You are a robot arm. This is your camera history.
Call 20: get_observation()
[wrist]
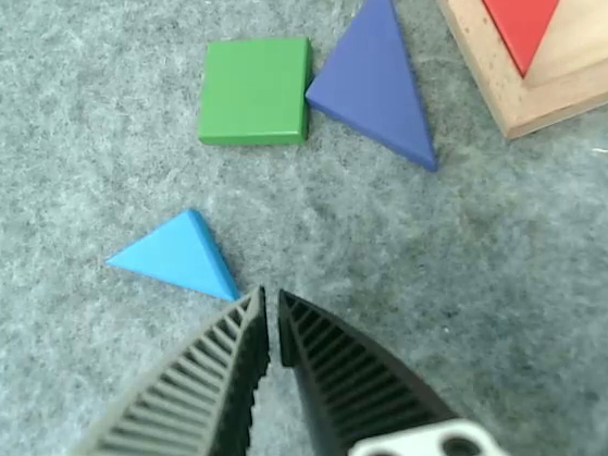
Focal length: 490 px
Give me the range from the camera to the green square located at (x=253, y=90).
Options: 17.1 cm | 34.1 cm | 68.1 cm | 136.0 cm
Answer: 17.1 cm
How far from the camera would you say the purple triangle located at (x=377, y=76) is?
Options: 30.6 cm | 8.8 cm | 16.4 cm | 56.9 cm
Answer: 16.4 cm
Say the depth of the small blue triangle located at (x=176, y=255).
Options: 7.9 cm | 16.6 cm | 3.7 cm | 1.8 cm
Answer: 16.6 cm
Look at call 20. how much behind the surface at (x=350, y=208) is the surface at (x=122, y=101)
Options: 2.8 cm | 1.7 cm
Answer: 2.8 cm
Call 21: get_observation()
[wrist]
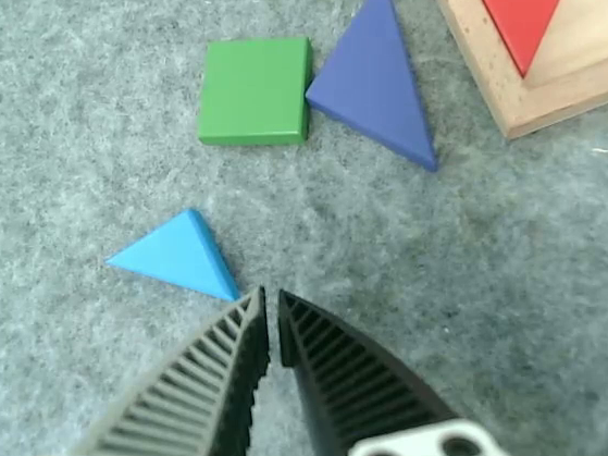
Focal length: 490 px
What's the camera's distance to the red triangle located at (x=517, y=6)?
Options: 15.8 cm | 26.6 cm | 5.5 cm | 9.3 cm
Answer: 15.8 cm
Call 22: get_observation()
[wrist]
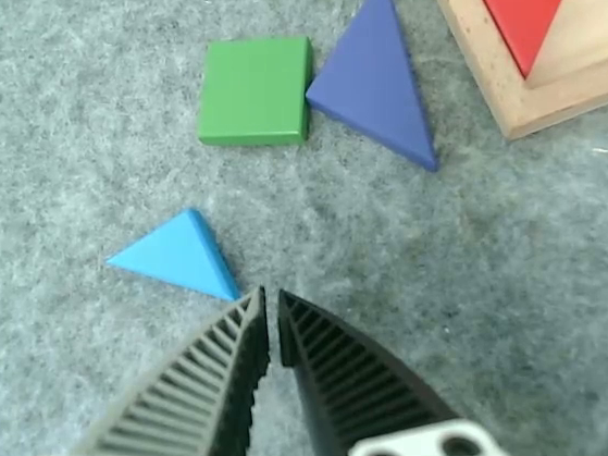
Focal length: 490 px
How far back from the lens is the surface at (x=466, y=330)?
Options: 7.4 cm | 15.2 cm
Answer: 15.2 cm
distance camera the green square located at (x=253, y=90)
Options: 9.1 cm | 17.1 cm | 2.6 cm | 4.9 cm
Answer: 17.1 cm
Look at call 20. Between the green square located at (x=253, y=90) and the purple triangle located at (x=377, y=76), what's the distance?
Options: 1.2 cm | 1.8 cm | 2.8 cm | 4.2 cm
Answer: 4.2 cm
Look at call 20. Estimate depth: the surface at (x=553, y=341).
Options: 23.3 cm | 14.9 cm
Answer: 14.9 cm
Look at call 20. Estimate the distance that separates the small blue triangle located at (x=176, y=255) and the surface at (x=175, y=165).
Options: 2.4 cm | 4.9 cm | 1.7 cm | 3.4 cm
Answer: 3.4 cm
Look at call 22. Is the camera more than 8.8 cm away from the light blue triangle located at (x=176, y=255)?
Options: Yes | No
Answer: Yes
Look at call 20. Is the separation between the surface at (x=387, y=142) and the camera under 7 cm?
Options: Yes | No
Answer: No
